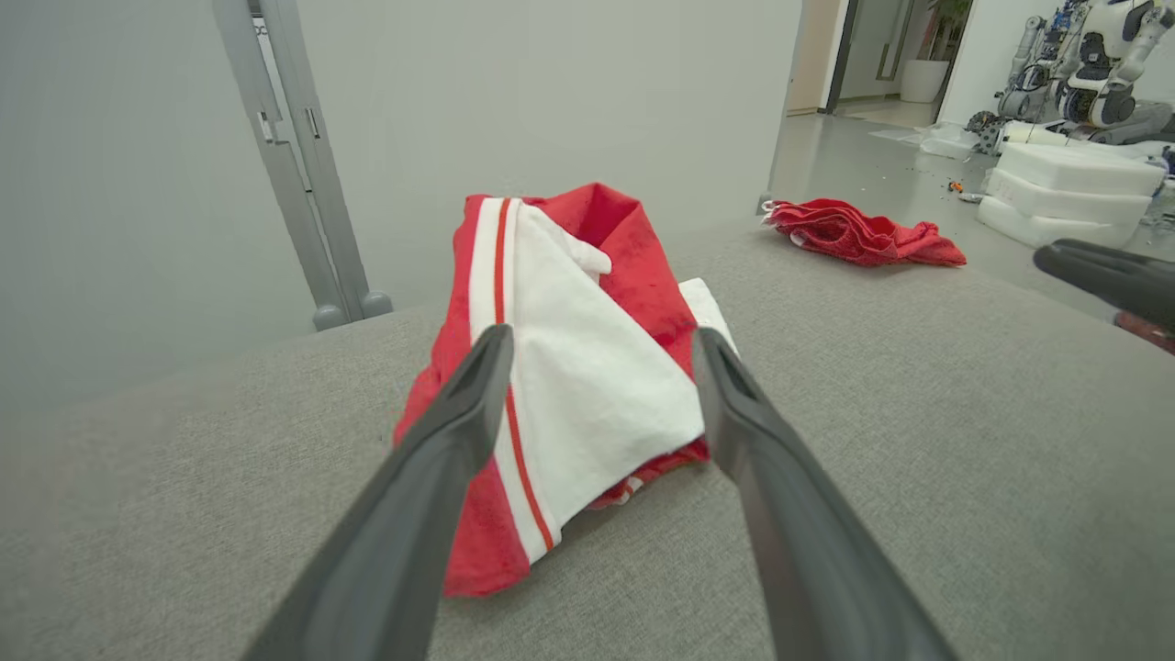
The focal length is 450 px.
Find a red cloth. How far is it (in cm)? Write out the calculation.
Position in the image: (826, 226)
Edges: (770, 213), (966, 261)
Size in pixels = sqrt((966 - 770)^2 + (261 - 213)^2) = 202 px
Actual size: about 21.3 cm
Depth = focal length * actual size / size in pixels = 450 * 21.3 / 202 = 47.5 cm
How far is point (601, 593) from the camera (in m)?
0.181
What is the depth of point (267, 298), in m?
0.598
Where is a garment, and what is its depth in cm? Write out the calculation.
Position in the image: (565, 276)
Edges: (483, 195), (586, 505)
Size in pixels = sqrt((586 - 483)^2 + (505 - 195)^2) = 327 px
Actual size: about 14.2 cm
Depth = focal length * actual size / size in pixels = 450 * 14.2 / 327 = 19.5 cm
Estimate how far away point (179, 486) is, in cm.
22.0
